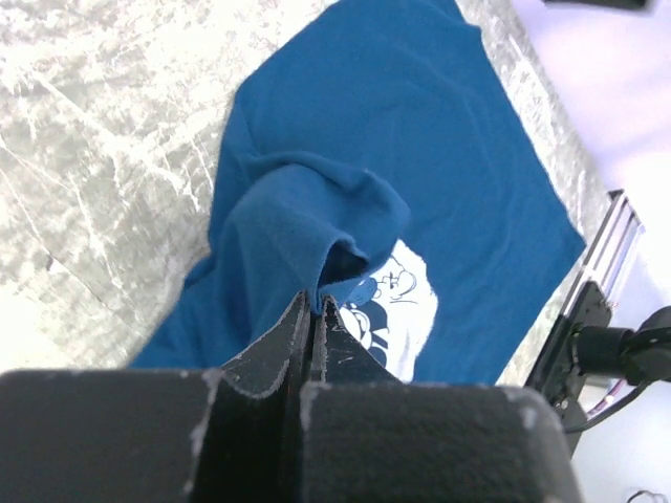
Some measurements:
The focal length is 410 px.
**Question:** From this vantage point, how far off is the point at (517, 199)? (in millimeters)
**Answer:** approx. 500 millimeters

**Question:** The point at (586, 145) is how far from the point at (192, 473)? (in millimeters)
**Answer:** approx. 726 millimeters

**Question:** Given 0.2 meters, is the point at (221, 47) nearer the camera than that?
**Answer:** no

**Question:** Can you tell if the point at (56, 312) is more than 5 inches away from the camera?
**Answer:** yes

